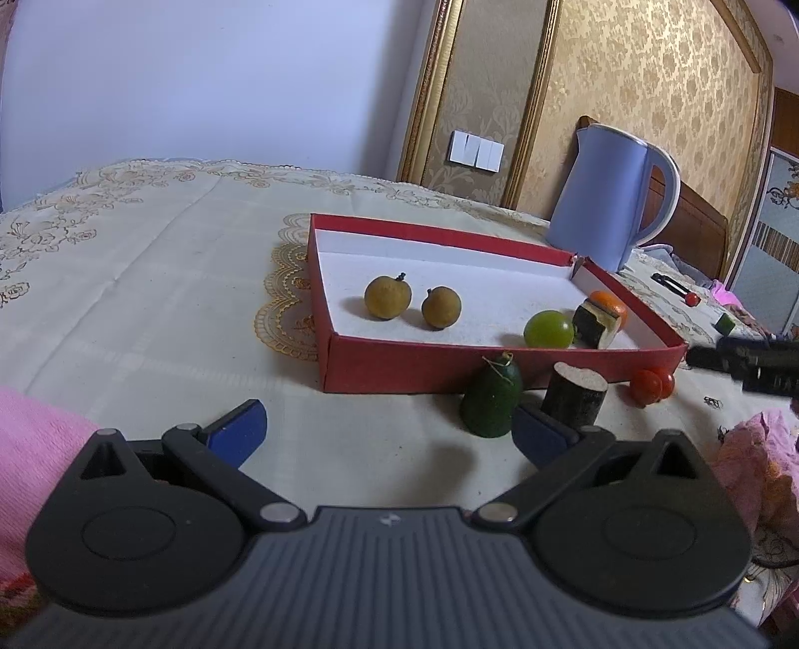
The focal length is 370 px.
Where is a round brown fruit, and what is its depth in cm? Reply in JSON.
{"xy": [387, 296], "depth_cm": 23.1}
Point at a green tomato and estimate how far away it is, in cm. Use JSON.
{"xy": [548, 330], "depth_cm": 22.7}
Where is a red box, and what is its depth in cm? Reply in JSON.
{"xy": [353, 363], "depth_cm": 16.7}
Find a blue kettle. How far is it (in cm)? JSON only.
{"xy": [598, 212], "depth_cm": 49.5}
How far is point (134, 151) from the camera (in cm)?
71.9
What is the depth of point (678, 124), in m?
1.177
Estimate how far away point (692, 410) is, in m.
0.223
